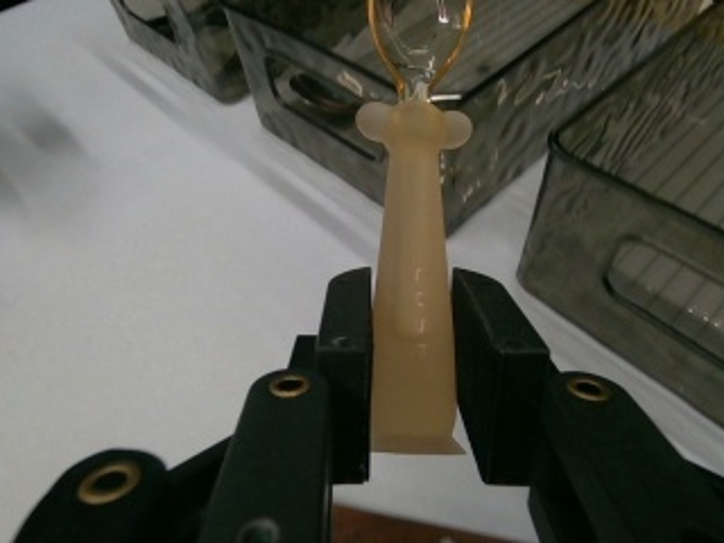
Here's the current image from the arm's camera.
The 3D distance between the point at column 69, row 345 and the point at column 28, row 460 comes to 2 inches.
From where the picture was taken, the point at column 177, row 50 is about 13 inches away.
Checking the point at column 28, row 460 against the point at column 218, row 157, the one with less depth is the point at column 28, row 460.
The estimated depth of the point at column 69, row 345 from the camera is 9 inches.
